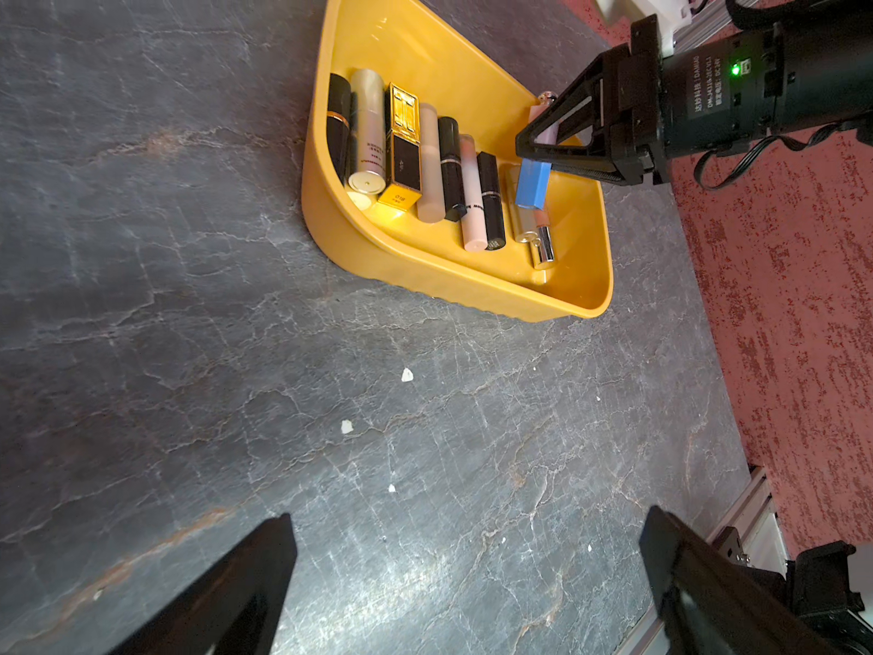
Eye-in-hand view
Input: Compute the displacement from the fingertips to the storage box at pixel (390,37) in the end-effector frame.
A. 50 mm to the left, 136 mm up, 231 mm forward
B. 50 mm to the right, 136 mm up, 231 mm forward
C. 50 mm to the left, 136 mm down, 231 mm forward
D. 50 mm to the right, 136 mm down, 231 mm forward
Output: A
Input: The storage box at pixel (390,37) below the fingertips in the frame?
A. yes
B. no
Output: B
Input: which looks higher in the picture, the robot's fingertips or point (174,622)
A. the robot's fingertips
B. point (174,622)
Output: A
